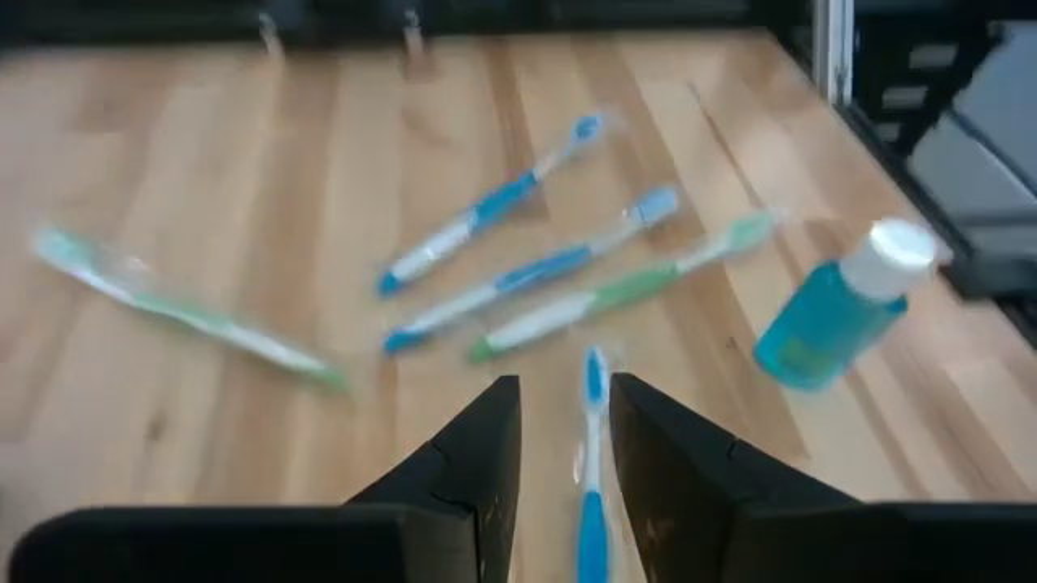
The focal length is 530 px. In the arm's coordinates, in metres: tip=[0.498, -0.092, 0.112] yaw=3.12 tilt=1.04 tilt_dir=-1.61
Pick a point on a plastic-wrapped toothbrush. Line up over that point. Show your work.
Plastic-wrapped toothbrush: at (73, 256)
Spot straight below the gripper: (541, 543)
Offset right in the picture ~ -0.241 m
Offset up in the picture ~ 0.132 m
Picture right, in the arm's axes = (cos(yaw), sin(yaw)) = (cos(3.12), sin(3.12)) = (-1.000, 0.022)
Picture up, in the arm's axes = (-sin(yaw), cos(yaw)) = (-0.022, -1.000)
Move = offset right * picture right + offset up * picture up = -0.241 * (-1.000, 0.022) + 0.132 * (-0.022, -1.000) = (0.238, -0.137) m
Target = tip + move = (0.498, -0.092) + (0.238, -0.137) = (0.736, -0.229) m
Length of the move = sqrt(0.238**2 + (-0.137)**2) = 0.275 m
Lined up already (within 0.02 m)? 0.275 >= 0.02, so no
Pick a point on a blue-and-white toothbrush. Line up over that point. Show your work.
Blue-and-white toothbrush: at (495, 204)
Spot straight below the gripper: (541, 543)
Offset right in the picture ~ -0.024 m
Offset up in the picture ~ 0.180 m
Picture right, in the arm's axes = (cos(yaw), sin(yaw)) = (cos(3.12), sin(3.12)) = (-1.000, 0.022)
Picture up, in the arm's axes = (-sin(yaw), cos(yaw)) = (-0.022, -1.000)
Move = offset right * picture right + offset up * picture up = -0.024 * (-1.000, 0.022) + 0.180 * (-0.022, -1.000) = (0.020, -0.181) m
Target = tip + move = (0.498, -0.092) + (0.020, -0.181) = (0.518, -0.273) m
Length of the move = sqrt(0.020**2 + (-0.181)**2) = 0.182 m
Lined up already (within 0.02 m)? 0.182 >= 0.02, so no
